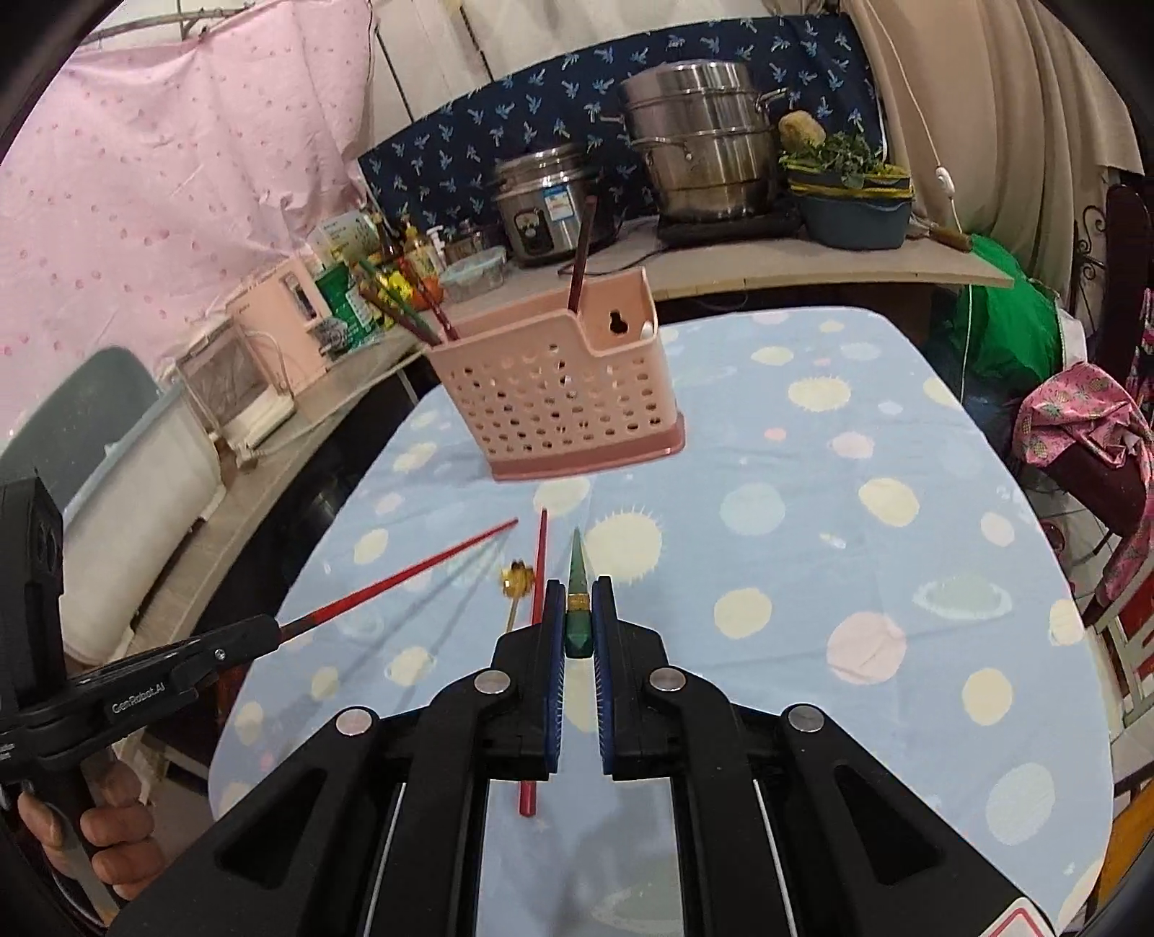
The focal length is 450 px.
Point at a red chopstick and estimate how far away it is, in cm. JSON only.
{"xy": [526, 805], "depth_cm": 19.3}
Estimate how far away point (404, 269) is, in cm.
99.8
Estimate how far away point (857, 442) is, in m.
0.308
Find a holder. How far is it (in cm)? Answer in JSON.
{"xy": [555, 391], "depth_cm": 34.3}
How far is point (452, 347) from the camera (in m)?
0.327
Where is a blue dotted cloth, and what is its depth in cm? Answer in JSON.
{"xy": [839, 548], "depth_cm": 24.9}
